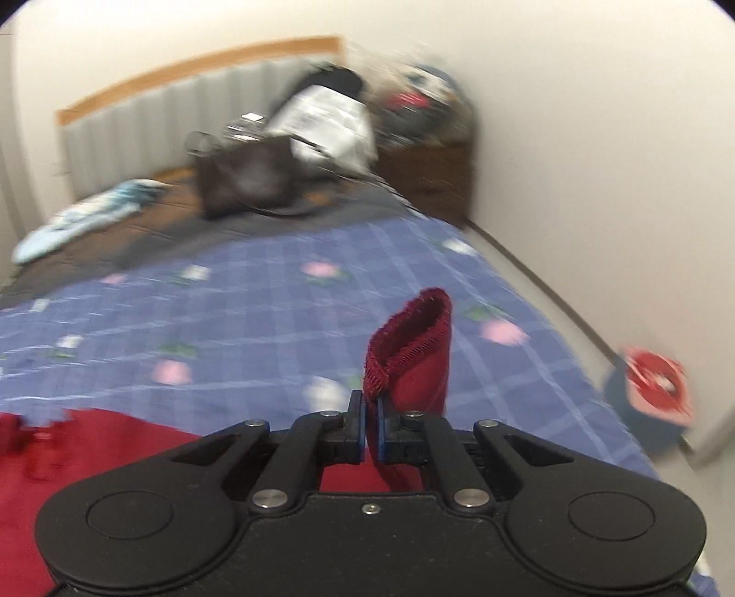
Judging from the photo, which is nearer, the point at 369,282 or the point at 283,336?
the point at 283,336

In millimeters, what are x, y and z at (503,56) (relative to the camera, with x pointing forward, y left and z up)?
(1084, -571, 1127)

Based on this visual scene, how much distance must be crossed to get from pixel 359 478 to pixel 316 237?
452 millimetres

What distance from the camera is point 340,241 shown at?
0.586 meters

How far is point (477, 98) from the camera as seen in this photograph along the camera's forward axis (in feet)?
4.558

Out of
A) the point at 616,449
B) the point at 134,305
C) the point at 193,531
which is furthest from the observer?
the point at 134,305

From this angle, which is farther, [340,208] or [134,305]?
[340,208]

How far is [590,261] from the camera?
1.061 metres

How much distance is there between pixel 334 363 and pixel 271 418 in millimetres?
94

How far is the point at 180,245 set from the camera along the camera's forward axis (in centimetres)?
71.4

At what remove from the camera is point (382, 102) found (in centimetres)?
128.1

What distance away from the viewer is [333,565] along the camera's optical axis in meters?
0.041

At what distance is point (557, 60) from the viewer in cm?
84.4

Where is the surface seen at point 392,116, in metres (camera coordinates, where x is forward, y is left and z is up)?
(1.319, -0.094, 0.877)

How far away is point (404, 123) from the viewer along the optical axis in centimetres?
133.6

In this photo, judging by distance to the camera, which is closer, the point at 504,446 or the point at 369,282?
the point at 504,446

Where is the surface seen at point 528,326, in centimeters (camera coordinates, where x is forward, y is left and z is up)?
(39.7, -19.5, -1.1)

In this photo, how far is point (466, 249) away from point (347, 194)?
1.428 ft

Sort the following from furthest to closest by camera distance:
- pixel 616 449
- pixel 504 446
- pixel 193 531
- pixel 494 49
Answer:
pixel 494 49 → pixel 616 449 → pixel 504 446 → pixel 193 531

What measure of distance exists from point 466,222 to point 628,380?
133.3 cm

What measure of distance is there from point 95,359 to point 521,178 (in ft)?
5.069

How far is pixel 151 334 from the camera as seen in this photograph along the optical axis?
0.415m

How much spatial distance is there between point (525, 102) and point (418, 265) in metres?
1.132
